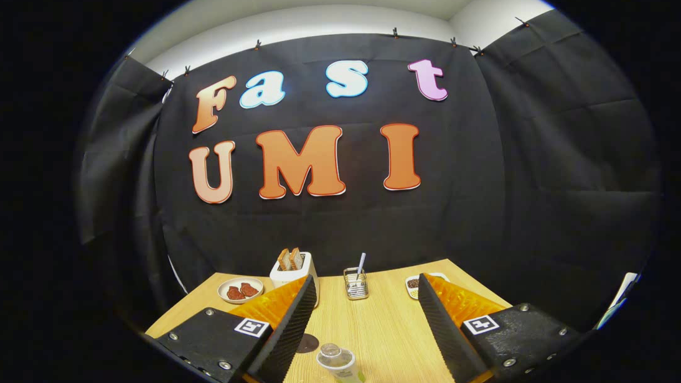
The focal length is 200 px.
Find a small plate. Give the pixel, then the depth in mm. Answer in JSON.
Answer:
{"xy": [239, 290], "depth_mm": 647}

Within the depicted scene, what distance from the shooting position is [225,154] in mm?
817

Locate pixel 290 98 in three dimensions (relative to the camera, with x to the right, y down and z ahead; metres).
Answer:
(-0.231, -0.462, 0.790)

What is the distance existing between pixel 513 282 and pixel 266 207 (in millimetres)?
1244

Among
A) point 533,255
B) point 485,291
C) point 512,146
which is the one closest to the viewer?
point 485,291

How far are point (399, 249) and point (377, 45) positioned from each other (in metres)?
1.14

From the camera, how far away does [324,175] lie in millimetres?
786

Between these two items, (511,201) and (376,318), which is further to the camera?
(511,201)

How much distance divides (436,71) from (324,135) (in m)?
0.69

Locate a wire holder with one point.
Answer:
(356, 284)

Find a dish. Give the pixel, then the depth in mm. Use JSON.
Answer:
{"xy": [413, 285], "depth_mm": 599}

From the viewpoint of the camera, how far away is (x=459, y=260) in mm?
779

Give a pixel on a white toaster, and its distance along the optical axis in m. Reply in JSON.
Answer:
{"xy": [287, 276], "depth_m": 0.520}

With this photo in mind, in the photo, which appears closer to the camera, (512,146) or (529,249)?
(529,249)

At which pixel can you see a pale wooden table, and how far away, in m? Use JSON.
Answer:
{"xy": [393, 335], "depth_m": 0.376}

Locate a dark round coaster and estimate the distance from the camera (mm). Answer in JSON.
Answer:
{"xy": [307, 342], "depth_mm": 372}

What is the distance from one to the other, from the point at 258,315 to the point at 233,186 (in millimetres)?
867

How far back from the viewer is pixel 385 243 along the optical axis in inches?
31.18

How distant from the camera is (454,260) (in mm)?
782

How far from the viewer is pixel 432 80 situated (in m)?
0.77

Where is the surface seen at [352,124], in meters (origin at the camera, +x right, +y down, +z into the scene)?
(0.043, -0.312, 0.781)

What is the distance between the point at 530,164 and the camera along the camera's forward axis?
603mm

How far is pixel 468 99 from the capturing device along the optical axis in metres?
0.77
